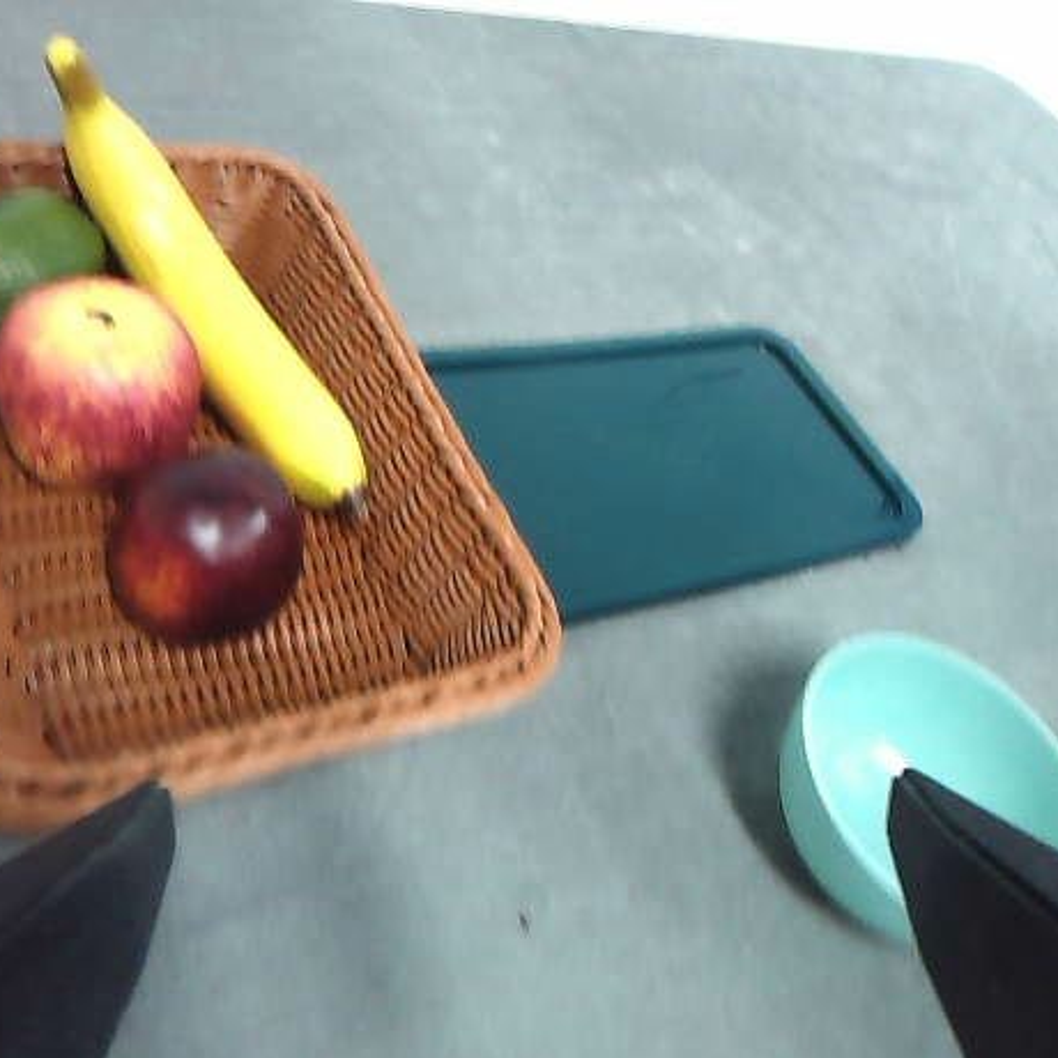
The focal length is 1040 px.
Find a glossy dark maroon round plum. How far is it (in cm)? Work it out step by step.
Position in the image: (208, 546)
Edge pixels: (109, 545), (302, 545)
Apparent size = 302 - 109 = 193 px
Actual size: about 6.2 cm
Distance from the camera = focal length * actual size / apparent size = 1040 * 6.2 / 193 = 33.4 cm
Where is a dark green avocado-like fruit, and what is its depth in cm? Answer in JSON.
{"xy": [3, 258], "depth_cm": 38.3}
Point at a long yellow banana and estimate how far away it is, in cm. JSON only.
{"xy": [201, 286], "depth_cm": 41.3}
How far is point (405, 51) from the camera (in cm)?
70.9
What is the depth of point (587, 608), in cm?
44.5
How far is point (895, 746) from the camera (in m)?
0.44
